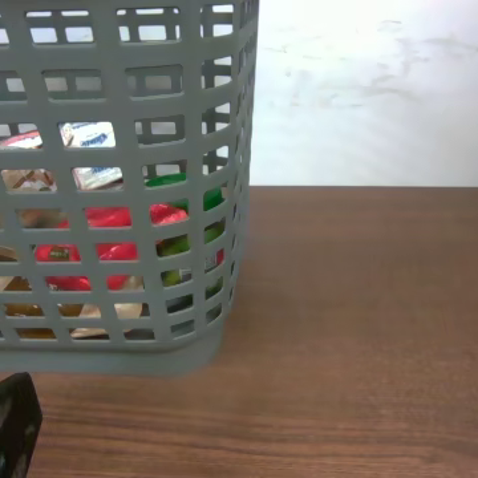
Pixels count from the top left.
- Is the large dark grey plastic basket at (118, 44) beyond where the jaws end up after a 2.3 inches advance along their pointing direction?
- Yes.
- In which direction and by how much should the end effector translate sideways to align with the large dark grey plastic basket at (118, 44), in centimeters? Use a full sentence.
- In the left-right direction, the large dark grey plastic basket at (118, 44) is displaced from the claw by 6.2 centimeters to the left.
